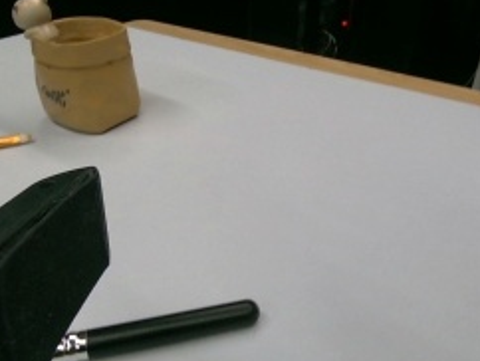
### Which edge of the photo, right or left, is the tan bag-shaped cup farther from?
right

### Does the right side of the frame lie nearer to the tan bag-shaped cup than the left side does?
no

